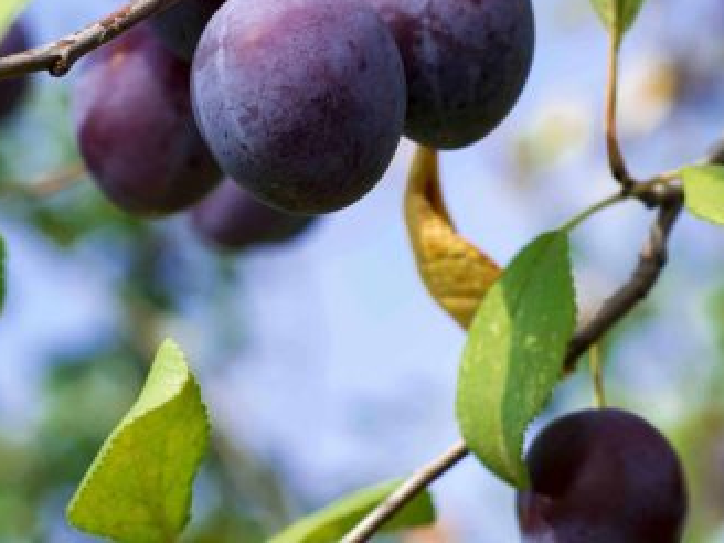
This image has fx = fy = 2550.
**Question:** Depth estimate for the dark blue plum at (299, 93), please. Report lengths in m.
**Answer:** Looks like 0.398 m.

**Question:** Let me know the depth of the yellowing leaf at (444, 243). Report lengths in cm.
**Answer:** The camera is 46.9 cm from the yellowing leaf at (444, 243).

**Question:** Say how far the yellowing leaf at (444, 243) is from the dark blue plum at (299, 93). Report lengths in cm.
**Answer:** I'd say 8.1 cm.

